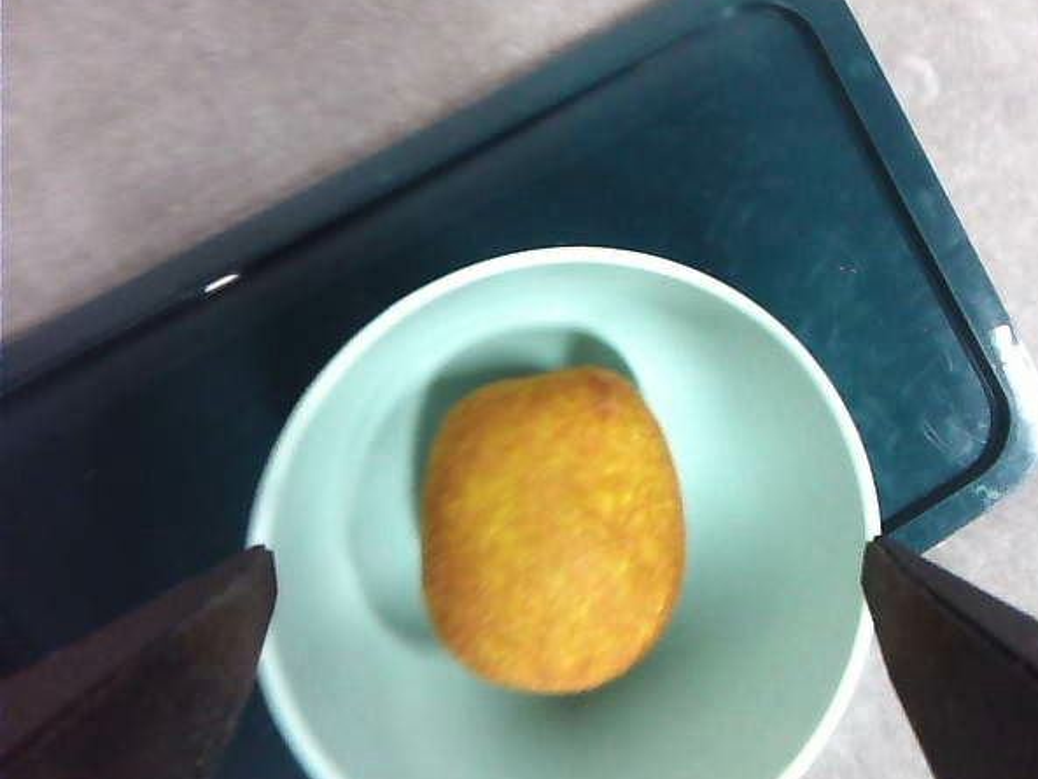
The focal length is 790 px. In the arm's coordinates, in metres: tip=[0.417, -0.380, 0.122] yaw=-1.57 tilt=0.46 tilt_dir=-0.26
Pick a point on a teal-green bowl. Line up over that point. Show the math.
Teal-green bowl: pixel (751, 457)
Where the gripper would land: (556, 535)
Gap right in the image: about 0.049 m
Gap up in the image: about 0.014 m
Image right, in the arm's axes = (cos(yaw), sin(yaw)) = (cos(-1.57), sin(-1.57)) = (0.001, -1.000)
Image up, in the arm's axes = (-sin(yaw), cos(yaw)) = (1.000, 0.001)
Move = gap right * image right + gap up * image up = 0.049 * (0.001, -1.000) + 0.014 * (1.000, 0.001) = (0.014, -0.049) m
New position = tip + move = (0.417, -0.380) + (0.014, -0.049) = (0.431, -0.429) m
Distance to move = sqrt(0.014^2 + (-0.049)^2) = 0.051 m
Already lined up (within 0.02 m)? 0.051 >= 0.02, so no
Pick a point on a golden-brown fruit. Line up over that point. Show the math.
Golden-brown fruit: pixel (552, 529)
Where the gripper would land: (556, 535)
Gap right in the image: about -0.001 m
Gap up in the image: about 0.001 m
Image right, in the arm's axes = (cos(yaw), sin(yaw)) = (cos(-1.57), sin(-1.57)) = (0.001, -1.000)
Image up, in the arm's axes = (-sin(yaw), cos(yaw)) = (1.000, 0.001)
Move = gap right * image right + gap up * image up = -0.001 * (0.001, -1.000) + 0.001 * (1.000, 0.001) = (0.001, 0.001) m
New position = tip + move = (0.417, -0.380) + (0.001, 0.001) = (0.418, -0.379) m
Distance to move = sqrt(0.001^2 + 0.001^2) = 0.001 m
Already lined up (within 0.02 m)? 0.001 < 0.02, so yes
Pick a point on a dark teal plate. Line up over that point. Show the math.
Dark teal plate: pixel (702, 181)
Where the gripper would land: (556, 535)
Gap right in the image: about 0.045 m
Gap up in the image: about 0.089 m
Image right, in the arm's axes = (cos(yaw), sin(yaw)) = (cos(-1.57), sin(-1.57)) = (0.001, -1.000)
Image up, in the arm's axes = (-sin(yaw), cos(yaw)) = (1.000, 0.001)
Move = gap right * image right + gap up * image up = 0.045 * (0.001, -1.000) + 0.089 * (1.000, 0.001) = (0.089, -0.045) m
New position = tip + move = (0.417, -0.380) + (0.089, -0.045) = (0.506, -0.425) m
Distance to move = sqrt(0.089^2 + (-0.045)^2) = 0.100 m
Already lined up (within 0.02 m)? 0.100 >= 0.02, so no
